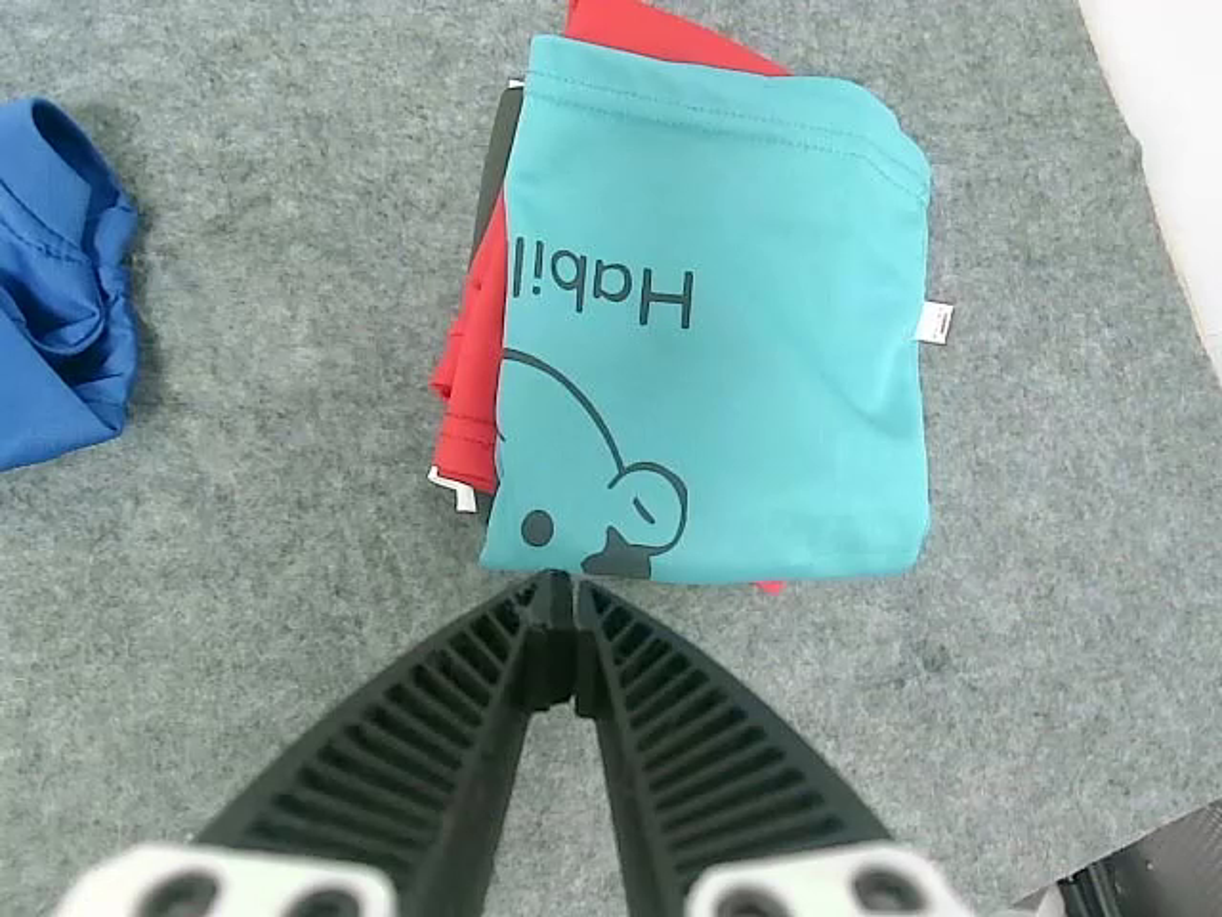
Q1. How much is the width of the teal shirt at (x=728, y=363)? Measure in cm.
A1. 13.6

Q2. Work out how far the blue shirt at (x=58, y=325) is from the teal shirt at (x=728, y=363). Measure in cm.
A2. 20.9

